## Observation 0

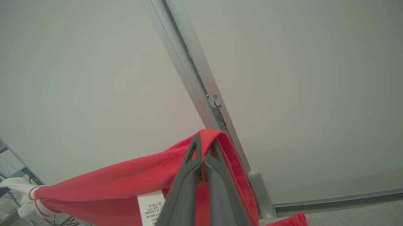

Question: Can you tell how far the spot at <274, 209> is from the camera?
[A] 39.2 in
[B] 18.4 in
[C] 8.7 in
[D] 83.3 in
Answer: [B]

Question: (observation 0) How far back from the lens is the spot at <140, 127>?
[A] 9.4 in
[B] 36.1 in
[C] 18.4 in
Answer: [C]

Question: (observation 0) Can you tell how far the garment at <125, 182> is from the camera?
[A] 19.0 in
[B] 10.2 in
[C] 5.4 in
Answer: [C]

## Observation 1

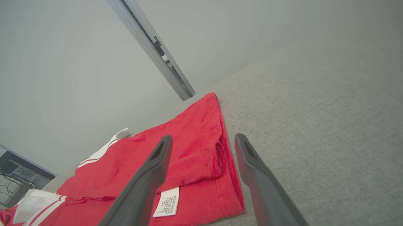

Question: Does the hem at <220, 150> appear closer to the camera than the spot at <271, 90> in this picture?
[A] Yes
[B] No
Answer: [A]

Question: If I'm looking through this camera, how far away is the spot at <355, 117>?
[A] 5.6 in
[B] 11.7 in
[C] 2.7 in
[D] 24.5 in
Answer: [A]

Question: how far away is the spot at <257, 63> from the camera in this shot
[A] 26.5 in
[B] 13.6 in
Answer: [B]

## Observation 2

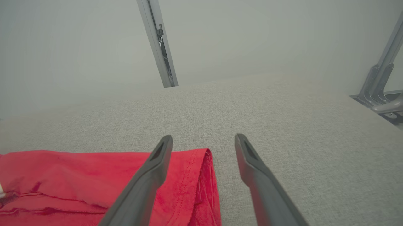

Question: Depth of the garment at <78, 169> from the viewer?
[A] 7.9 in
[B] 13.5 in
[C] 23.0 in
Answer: [A]

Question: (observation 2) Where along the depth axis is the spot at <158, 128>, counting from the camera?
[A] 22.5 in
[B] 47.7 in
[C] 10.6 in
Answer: [C]

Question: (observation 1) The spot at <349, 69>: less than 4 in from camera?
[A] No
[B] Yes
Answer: [A]

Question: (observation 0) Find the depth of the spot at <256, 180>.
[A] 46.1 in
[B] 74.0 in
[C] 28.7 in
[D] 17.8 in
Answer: [D]

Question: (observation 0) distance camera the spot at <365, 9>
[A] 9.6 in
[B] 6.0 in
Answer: [A]

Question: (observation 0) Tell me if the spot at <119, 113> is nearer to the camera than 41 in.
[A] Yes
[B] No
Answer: [A]

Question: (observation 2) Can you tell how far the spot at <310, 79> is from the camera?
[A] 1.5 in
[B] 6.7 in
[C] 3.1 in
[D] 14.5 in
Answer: [D]

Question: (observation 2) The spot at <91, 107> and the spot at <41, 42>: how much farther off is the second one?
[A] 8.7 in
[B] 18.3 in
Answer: [A]

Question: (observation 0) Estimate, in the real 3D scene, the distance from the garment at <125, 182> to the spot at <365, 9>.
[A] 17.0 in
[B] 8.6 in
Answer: [A]

